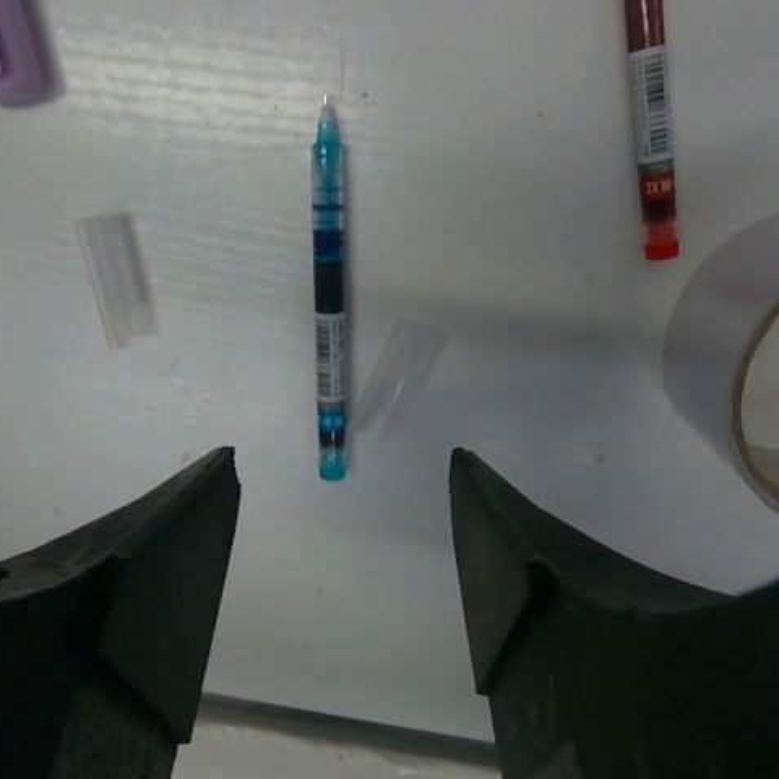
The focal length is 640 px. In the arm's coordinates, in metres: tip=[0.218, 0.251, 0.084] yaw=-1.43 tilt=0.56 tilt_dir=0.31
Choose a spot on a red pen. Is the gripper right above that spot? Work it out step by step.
Red pen: at (646, 25)
Going straight down, the gripper lands at: (371, 378)
Error right in the picture ~ 0.074 m
Error up in the picture ~ 0.104 m
Picture right, in the arm's axes = (cos(yaw), sin(yaw)) = (cos(-1.43), sin(-1.43)) = (0.140, -0.990)
Picture up, in the arm's axes = (-sin(yaw), cos(yaw)) = (0.990, 0.140)
Move = error right * picture right + error up * picture up = 0.074 * (0.140, -0.990) + 0.104 * (0.990, 0.140) = (0.113, -0.059) m
New position = tip + move = (0.218, 0.251) + (0.113, -0.059) = (0.331, 0.192) m
Length of the move = sqrt(0.113**2 + (-0.059)**2) = 0.127 m
Lined up (within 0.02 m)? 0.127 >= 0.02, so no
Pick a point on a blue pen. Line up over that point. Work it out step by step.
Blue pen: at (328, 187)
Going straight down, the gripper lands at: (371, 378)
Error right in the picture ~ -0.013 m
Error up in the picture ~ 0.061 m
Picture right, in the arm's axes = (cos(yaw), sin(yaw)) = (cos(-1.43), sin(-1.43)) = (0.140, -0.990)
Picture up, in the arm's axes = (-sin(yaw), cos(yaw)) = (0.990, 0.140)
Move = error right * picture right + error up * picture up = -0.013 * (0.140, -0.990) + 0.061 * (0.990, 0.140) = (0.059, 0.021) m
New position = tip + move = (0.218, 0.251) + (0.059, 0.021) = (0.277, 0.272) m
Length of the move = sqrt(0.059**2 + 0.021**2) = 0.063 m
Lined up before moving (within 0.02 m)? 0.063 >= 0.02, so no
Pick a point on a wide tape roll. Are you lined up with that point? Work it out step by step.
Wide tape roll: at (753, 276)
Going straight down, the gripper lands at: (371, 378)
Error right in the picture ~ 0.105 m
Error up in the picture ~ 0.040 m
Picture right, in the arm's axes = (cos(yaw), sin(yaw)) = (cos(-1.43), sin(-1.43)) = (0.140, -0.990)
Picture up, in the arm's axes = (-sin(yaw), cos(yaw)) = (0.990, 0.140)
Move = error right * picture right + error up * picture up = 0.105 * (0.140, -0.990) + 0.040 * (0.990, 0.140) = (0.054, -0.098) m
New position = tip + move = (0.218, 0.251) + (0.054, -0.098) = (0.272, 0.153) m
Length of the move = sqrt(0.054**2 + (-0.098)**2) = 0.112 m
Lined up (within 0.02 m)? 0.112 >= 0.02, so no
